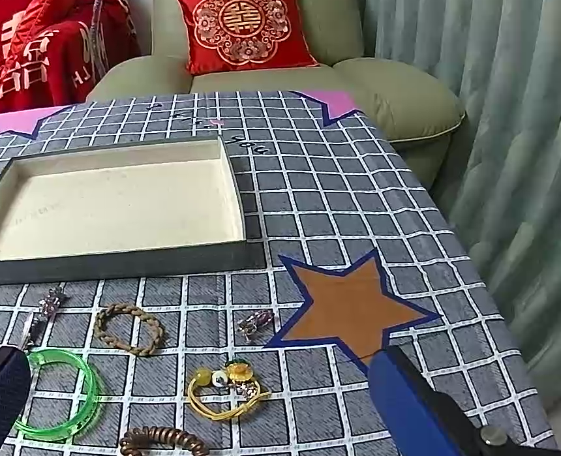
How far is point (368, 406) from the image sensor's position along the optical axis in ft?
0.906

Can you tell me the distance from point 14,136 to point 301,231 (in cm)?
52.3

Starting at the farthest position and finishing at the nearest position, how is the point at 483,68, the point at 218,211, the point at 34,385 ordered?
the point at 483,68, the point at 218,211, the point at 34,385

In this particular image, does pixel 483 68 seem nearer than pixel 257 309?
No

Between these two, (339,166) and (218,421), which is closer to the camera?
(218,421)

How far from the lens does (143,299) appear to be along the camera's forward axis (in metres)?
0.331

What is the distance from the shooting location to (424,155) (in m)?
1.008

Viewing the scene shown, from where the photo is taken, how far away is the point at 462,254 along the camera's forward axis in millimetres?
419

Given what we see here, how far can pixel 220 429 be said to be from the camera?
0.251 meters

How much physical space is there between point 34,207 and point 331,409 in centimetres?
39.5

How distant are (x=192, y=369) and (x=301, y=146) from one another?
0.381 meters

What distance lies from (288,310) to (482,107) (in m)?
0.874

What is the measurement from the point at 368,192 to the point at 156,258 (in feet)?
0.932

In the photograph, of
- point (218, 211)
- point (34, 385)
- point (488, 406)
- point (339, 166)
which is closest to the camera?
point (34, 385)

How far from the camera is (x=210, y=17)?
1.141 metres

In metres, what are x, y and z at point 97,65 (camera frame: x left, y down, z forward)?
(0.527, -0.497, 1.043)

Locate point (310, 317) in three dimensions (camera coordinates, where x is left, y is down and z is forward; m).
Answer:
(-0.027, 0.075, 0.337)

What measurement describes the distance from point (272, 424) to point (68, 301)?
210 mm

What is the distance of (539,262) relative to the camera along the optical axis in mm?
769

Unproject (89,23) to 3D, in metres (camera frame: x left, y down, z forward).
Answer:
(0.616, -0.712, 1.125)

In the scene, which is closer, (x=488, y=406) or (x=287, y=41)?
(x=488, y=406)

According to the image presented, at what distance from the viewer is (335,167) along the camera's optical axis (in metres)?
0.540

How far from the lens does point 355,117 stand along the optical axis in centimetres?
66.7
